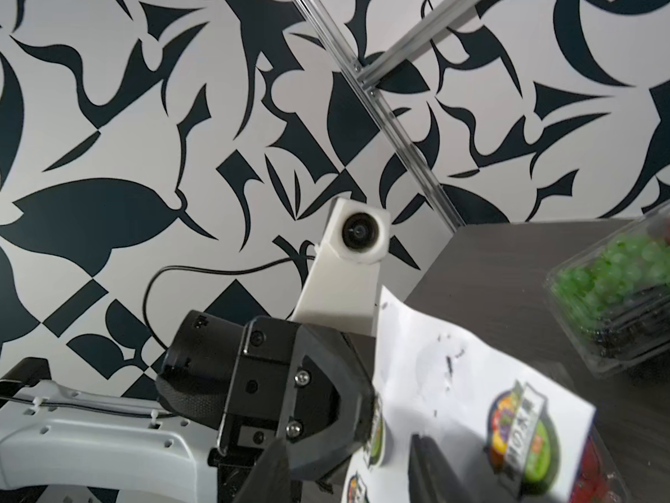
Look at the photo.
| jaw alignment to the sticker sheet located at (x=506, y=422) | Right by 31 millimetres; up by 19 millimetres |
